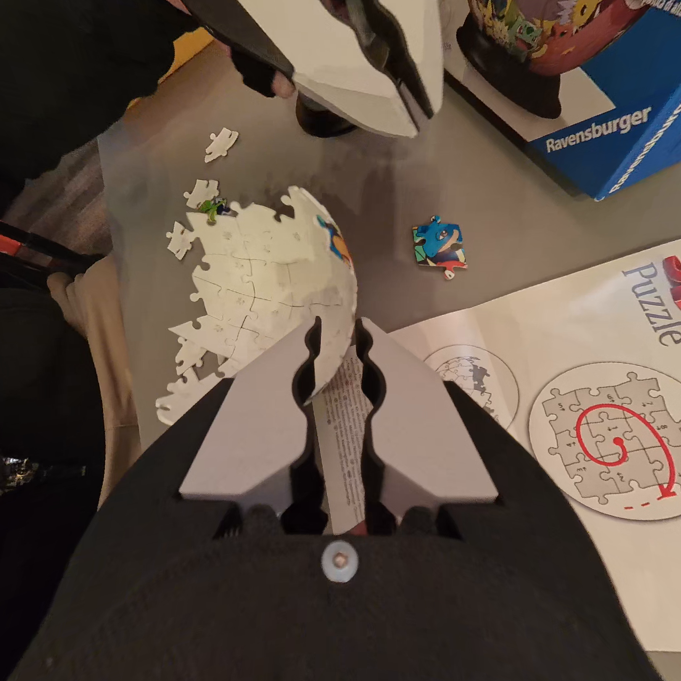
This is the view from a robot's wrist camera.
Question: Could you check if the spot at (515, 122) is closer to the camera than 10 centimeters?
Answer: No.

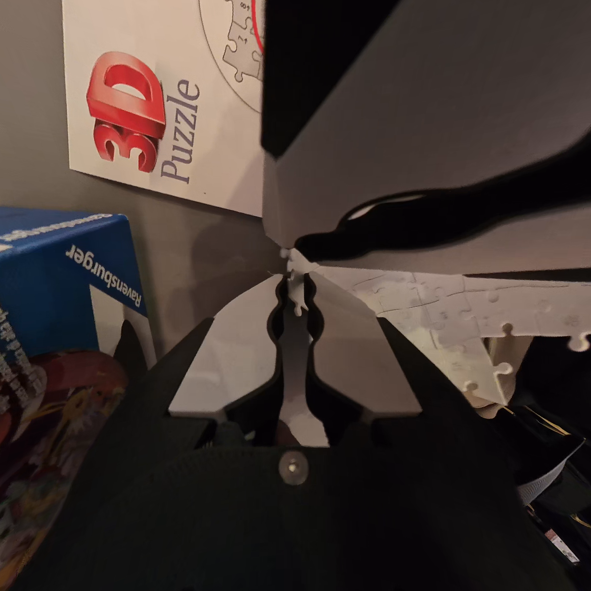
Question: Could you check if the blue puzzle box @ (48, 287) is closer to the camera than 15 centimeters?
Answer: Yes.

